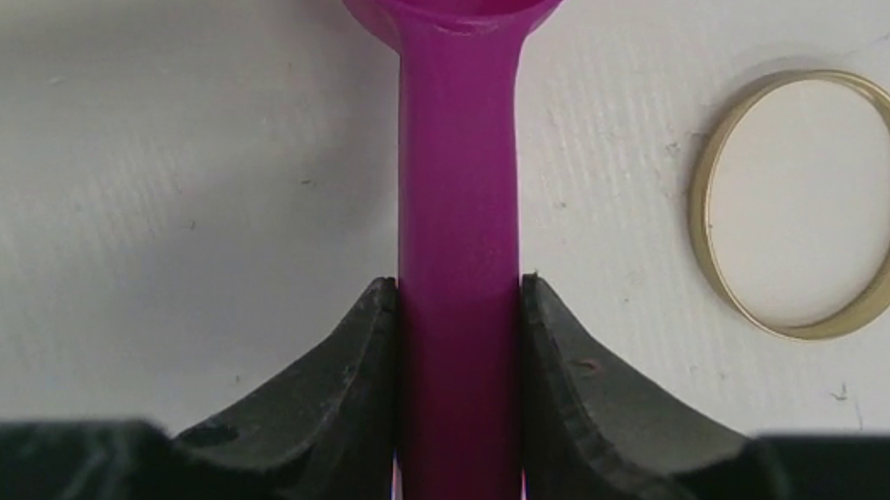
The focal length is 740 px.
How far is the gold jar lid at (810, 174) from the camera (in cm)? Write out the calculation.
True span: about 8.7 cm
Endpoints: (810, 70), (810, 339)
Span in pixels = 339 - 70 = 269 px
Distance = focal length * true span / span in pixels = 740 * 8.7 / 269 = 23.9 cm
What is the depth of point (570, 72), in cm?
21.6
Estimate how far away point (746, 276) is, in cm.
23.4
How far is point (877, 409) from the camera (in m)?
0.25
